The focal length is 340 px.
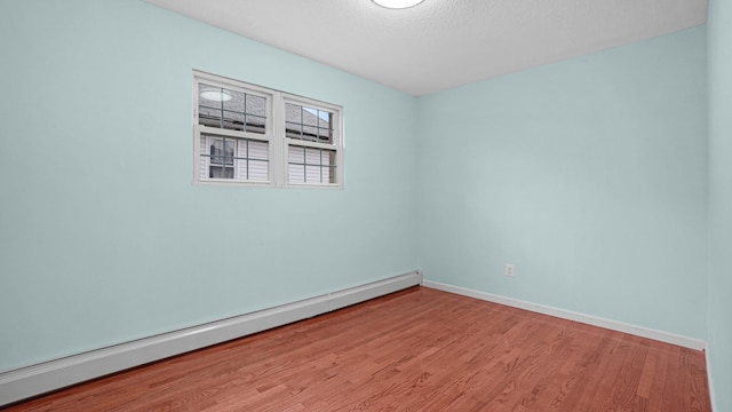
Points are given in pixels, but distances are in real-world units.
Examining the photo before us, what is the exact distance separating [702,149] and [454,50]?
2.11 meters

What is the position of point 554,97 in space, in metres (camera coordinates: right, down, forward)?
(1.89, -1.09, 3.41)

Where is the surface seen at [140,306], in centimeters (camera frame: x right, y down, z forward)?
(-158, 70, 237)

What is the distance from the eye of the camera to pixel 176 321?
8.34ft

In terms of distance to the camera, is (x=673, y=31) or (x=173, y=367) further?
(x=673, y=31)

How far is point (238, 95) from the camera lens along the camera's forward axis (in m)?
3.01

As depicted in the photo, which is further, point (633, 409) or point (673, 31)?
point (673, 31)

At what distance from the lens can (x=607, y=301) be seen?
3.08m

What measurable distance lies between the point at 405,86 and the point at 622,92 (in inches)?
87.1

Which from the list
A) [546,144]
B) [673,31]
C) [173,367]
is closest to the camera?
[173,367]

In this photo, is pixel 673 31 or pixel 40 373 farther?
pixel 673 31

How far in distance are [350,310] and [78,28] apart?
3.14m

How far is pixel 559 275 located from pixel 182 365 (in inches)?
134

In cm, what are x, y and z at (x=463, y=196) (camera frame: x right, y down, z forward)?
(120, -12, 417)

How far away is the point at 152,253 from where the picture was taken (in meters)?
2.44

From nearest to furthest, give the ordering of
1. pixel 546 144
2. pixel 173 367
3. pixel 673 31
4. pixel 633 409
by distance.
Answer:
1. pixel 633 409
2. pixel 173 367
3. pixel 673 31
4. pixel 546 144

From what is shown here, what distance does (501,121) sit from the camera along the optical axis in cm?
381

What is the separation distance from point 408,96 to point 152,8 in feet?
9.81

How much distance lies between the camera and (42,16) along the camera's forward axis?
204cm

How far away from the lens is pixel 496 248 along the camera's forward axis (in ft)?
12.6

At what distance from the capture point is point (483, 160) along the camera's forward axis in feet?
13.0

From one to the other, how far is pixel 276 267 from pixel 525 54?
3.10m

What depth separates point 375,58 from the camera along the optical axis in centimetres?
339
